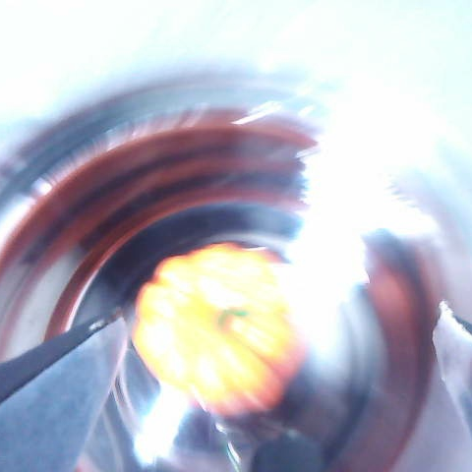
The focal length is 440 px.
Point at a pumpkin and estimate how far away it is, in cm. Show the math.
Position in the image: (215, 336)
Edge pixels: (140, 355), (289, 313)
Apparent span = sqrt((289 - 140)**2 + (355 - 313)**2) = 155 px
True span ~ 7.5 cm
Distance from the camera = focal length * true span / apparent span = 440 * 7.5 / 155 = 21.3 cm
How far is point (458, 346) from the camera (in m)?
0.115
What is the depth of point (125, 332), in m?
0.133
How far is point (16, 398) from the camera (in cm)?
8.1
